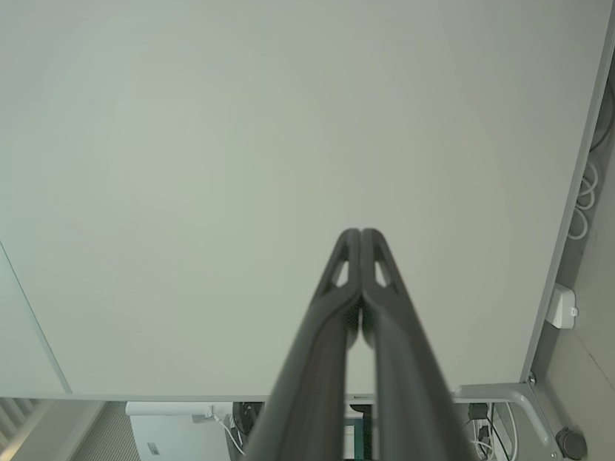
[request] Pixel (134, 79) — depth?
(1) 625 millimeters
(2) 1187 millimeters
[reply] (1)
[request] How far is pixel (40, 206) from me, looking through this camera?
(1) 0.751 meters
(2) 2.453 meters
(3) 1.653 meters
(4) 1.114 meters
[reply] (1)
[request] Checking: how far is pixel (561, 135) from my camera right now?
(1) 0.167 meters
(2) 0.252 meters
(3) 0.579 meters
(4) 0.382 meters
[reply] (3)
